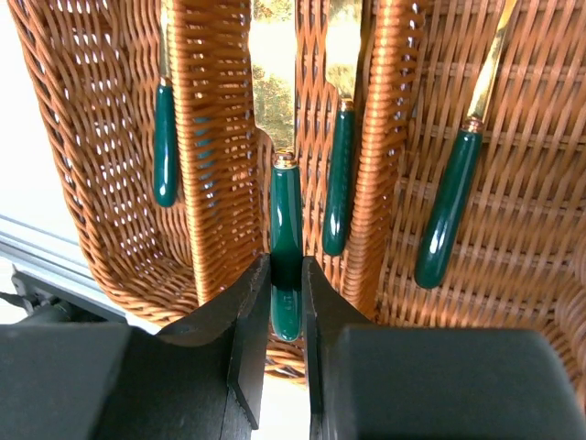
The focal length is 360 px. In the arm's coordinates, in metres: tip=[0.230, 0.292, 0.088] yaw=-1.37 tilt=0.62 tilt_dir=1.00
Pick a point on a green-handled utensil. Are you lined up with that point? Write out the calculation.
Green-handled utensil: pixel (285, 211)
Where the gripper would land if lowered vertically: (286, 263)
Offset right in the picture: about 0.002 m
Offset up in the picture: about 0.026 m
Picture right, in the arm's axes = (cos(yaw), sin(yaw)) = (cos(-1.37), sin(-1.37)) = (0.199, -0.980)
Picture up, in the arm's axes = (-sin(yaw), cos(yaw)) = (0.980, 0.199)
Move = offset right * picture right + offset up * picture up = 0.002 * (0.199, -0.980) + 0.026 * (0.980, 0.199) = (0.026, 0.003) m
Goal = tip + move = (0.230, 0.292) + (0.026, 0.003) = (0.256, 0.295) m
Length of the move = sqrt(0.026^2 + 0.003^2) = 0.026 m
Lined up (within 0.02 m)? 0.026 >= 0.02, so no
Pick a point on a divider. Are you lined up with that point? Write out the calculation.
Divider: pixel (216, 137)
Where the gripper would land if lowered vertically: (286, 263)
Offset right in the picture: about -0.059 m
Offset up in the picture: about 0.038 m
Picture right, in the arm's axes = (cos(yaw), sin(yaw)) = (cos(-1.37), sin(-1.37)) = (0.199, -0.980)
Picture up, in the arm's axes = (-sin(yaw), cos(yaw)) = (0.980, 0.199)
Move = offset right * picture right + offset up * picture up = -0.059 * (0.199, -0.980) + 0.038 * (0.980, 0.199) = (0.025, 0.065) m
Goal = tip + move = (0.230, 0.292) + (0.025, 0.065) = (0.255, 0.357) m
Length of the move = sqrt(0.025^2 + 0.065^2) = 0.070 m
Lined up (within 0.02 m)? 0.070 >= 0.02, so no
